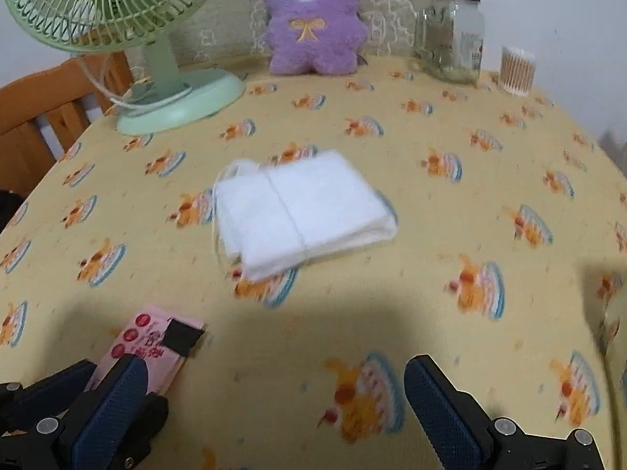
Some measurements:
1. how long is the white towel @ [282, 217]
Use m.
Approx. 0.090 m
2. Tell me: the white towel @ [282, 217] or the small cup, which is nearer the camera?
The white towel
